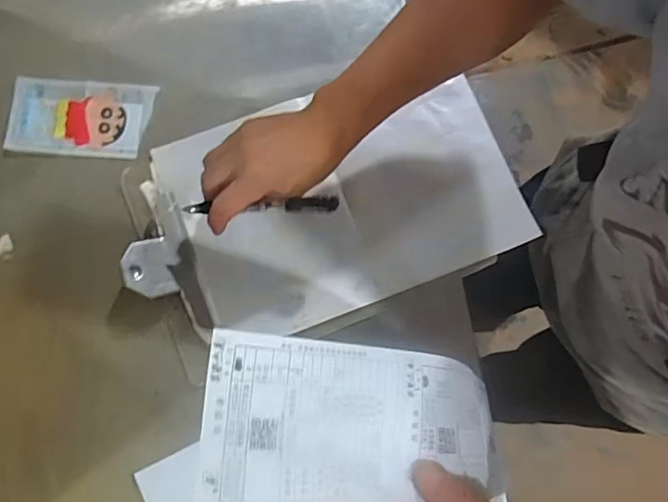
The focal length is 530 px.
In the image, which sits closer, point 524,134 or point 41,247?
point 41,247

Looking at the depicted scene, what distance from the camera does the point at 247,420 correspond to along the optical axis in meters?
0.294

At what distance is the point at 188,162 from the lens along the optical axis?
531 mm

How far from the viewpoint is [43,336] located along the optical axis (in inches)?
19.88

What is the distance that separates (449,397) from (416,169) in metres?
0.253

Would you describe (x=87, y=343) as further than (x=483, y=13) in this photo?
Yes

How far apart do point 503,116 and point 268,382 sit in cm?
124.8

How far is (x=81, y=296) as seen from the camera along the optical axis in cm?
50.8

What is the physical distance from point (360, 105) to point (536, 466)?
113.3 cm

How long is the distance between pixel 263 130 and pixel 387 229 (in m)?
0.161

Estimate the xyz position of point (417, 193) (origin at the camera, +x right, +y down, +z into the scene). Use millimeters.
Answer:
(83, -57, 532)

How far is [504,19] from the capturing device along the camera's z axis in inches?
15.76

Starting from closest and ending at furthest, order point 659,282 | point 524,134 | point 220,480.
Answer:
point 220,480 < point 659,282 < point 524,134

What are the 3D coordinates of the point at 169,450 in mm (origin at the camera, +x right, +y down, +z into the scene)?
(-149, 180, 481)

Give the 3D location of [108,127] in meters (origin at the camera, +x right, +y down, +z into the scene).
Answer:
(-0.228, -0.125, 0.541)

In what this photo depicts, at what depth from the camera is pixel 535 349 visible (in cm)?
92.5

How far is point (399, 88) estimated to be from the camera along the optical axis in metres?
0.429

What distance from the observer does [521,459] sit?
4.159ft

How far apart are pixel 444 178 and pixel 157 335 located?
0.315 metres

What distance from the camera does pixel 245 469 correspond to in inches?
11.24

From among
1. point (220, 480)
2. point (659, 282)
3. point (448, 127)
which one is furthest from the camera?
point (448, 127)

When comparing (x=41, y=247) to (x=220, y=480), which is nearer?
(x=220, y=480)

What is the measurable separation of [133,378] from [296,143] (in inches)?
10.40
